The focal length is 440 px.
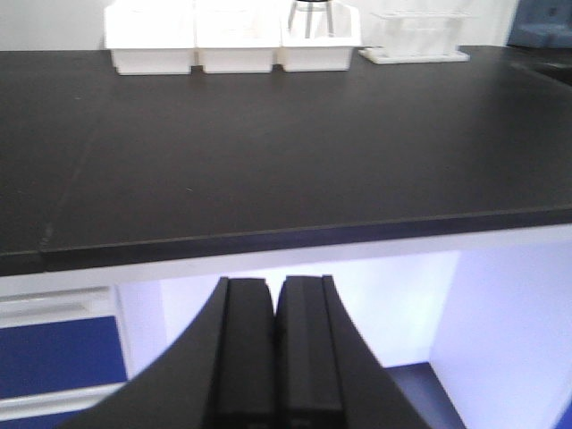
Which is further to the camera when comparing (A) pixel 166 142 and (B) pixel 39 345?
(A) pixel 166 142

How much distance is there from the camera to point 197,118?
64.9 cm

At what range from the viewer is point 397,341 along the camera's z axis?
135.0 cm

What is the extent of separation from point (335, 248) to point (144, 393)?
1.368ft

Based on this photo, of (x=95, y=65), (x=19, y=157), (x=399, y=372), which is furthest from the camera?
(x=399, y=372)

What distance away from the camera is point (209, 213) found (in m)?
0.432

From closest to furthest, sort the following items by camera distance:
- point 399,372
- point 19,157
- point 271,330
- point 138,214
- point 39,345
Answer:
point 271,330 → point 138,214 → point 39,345 → point 19,157 → point 399,372

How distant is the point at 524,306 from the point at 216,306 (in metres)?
1.000

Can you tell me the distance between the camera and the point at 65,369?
0.495m

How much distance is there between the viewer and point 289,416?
0.234ft

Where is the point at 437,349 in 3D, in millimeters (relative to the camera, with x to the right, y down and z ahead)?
(496, 470, 1352)

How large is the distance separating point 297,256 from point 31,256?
24.9 cm

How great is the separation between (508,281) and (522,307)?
62 millimetres

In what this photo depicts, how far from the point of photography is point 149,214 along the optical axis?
428mm

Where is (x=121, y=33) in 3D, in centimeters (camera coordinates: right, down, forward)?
(-27.5, -28.9, 79.5)

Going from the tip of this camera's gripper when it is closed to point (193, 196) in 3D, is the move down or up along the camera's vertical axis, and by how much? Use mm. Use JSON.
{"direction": "up", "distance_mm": 29}

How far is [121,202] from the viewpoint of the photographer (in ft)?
1.464

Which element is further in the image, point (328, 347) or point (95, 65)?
point (95, 65)

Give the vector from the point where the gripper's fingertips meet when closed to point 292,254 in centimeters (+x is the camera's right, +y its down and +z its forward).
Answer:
(1.9, 3.3, 34.5)

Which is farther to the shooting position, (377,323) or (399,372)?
(399,372)

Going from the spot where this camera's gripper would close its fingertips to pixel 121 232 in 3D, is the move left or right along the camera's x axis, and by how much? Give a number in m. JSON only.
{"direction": "left", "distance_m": 0.139}

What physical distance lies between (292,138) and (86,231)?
0.962 ft

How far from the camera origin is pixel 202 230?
0.408 meters

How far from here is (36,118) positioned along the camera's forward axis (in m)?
0.633

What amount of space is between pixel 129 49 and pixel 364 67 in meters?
0.465

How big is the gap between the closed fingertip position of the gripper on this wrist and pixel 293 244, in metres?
0.334

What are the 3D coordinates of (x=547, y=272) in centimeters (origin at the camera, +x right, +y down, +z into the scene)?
(48.6, 13.8, 79.1)
